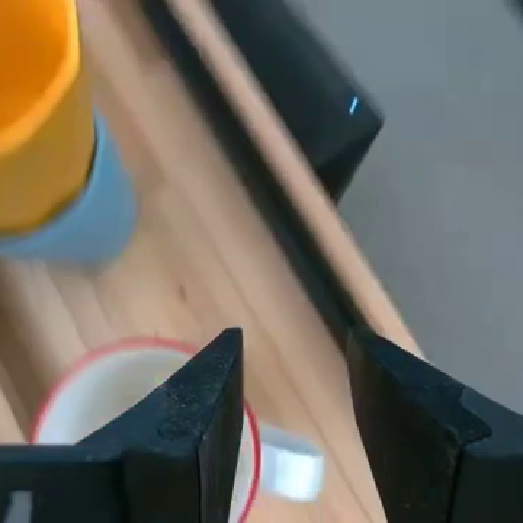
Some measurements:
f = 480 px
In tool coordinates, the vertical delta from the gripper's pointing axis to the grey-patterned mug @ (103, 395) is 5.6 cm down.
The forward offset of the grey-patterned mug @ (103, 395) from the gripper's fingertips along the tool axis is 5.7 cm.
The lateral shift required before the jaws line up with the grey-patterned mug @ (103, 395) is 6.9 cm left.
